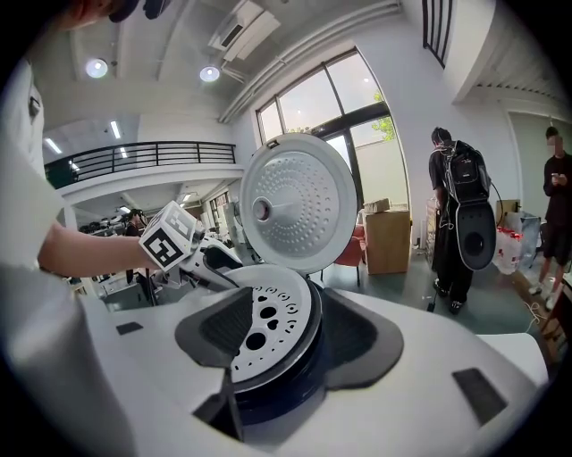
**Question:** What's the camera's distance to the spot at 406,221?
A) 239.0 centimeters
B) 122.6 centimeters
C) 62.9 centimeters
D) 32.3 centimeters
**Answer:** B) 122.6 centimeters

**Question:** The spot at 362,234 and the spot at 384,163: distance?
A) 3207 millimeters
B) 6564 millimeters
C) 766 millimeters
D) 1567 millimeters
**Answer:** D) 1567 millimeters

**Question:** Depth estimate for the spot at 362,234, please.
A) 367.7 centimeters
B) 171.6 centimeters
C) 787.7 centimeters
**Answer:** B) 171.6 centimeters

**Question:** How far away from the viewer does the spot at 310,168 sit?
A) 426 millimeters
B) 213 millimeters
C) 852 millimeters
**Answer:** B) 213 millimeters

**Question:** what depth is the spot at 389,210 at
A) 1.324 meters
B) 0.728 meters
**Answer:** A) 1.324 meters

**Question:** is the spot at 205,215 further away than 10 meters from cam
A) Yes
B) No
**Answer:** B) No

